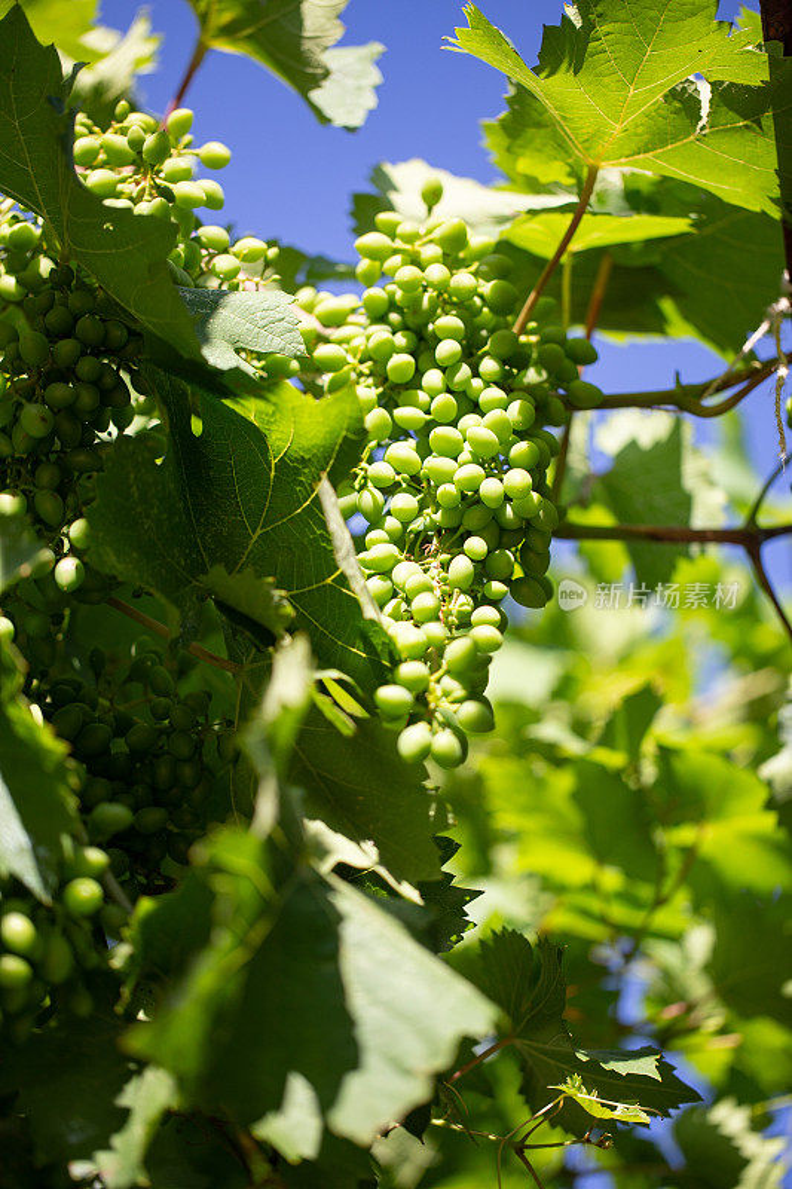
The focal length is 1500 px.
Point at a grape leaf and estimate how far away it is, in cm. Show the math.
Position in the image: (308, 1000)
Edge pixels: (195, 962), (453, 1048)
Apparent size = sqrt((453 - 195)^2 + (1048 - 962)^2) = 272 px
True size: about 6.6 cm
Depth = focal length * true size / apparent size = 1500 * 6.6 / 272 = 36.4 cm
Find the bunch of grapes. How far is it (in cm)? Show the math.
Position in the image: (446, 458)
Edge pixels: (433, 182), (455, 761)
Apparent size = sqrt((455 - 433)^2 + (761 - 182)^2) = 579 px
True size: about 18.0 cm
Depth = focal length * true size / apparent size = 1500 * 18.0 / 579 = 46.6 cm
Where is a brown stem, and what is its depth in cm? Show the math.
Position in the image: (696, 393)
Edge pixels: (598, 407), (771, 373)
Apparent size = sqrt((771 - 598)^2 + (407 - 373)^2) = 176 px
True size: about 6.8 cm
Depth = focal length * true size / apparent size = 1500 * 6.8 / 176 = 58.0 cm
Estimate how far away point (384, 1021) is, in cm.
36.5
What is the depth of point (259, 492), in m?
0.438
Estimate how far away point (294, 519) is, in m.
0.436
